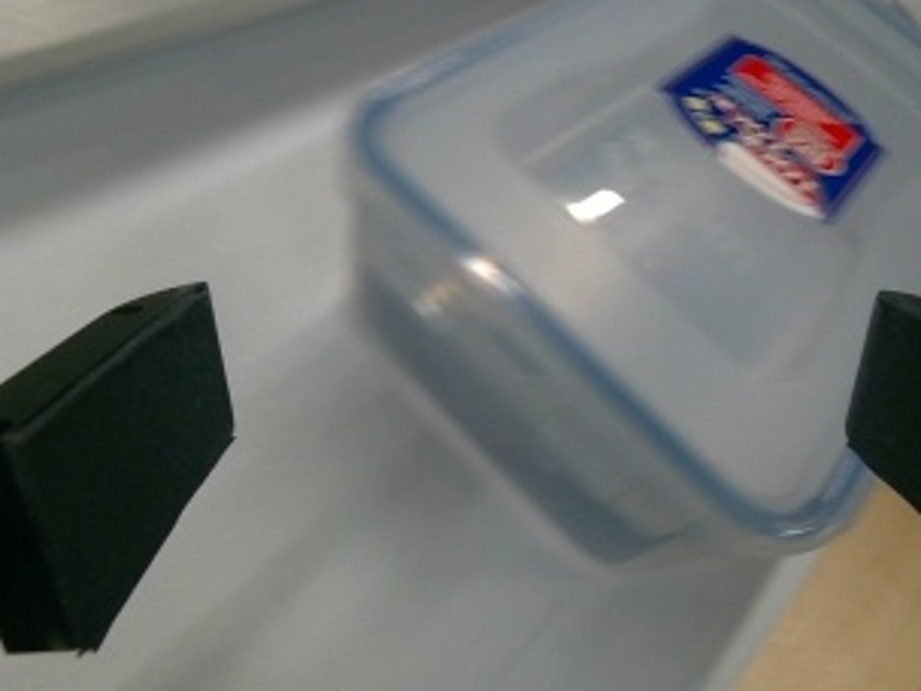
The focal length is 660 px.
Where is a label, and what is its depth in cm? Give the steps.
Position in the image: (786, 134)
Edge pixels: (695, 66), (855, 186)
Size in pixels = √((855 − 695)² + (186 − 66)²) = 200 px
True size ≈ 4.9 cm
Depth = focal length × true size ÷ size in pixels = 660 × 4.9 ÷ 200 = 16.2 cm
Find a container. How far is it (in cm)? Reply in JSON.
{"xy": [704, 156], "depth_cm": 14.9}
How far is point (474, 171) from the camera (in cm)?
13.4
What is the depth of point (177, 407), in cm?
8.0
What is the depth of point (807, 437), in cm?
12.5
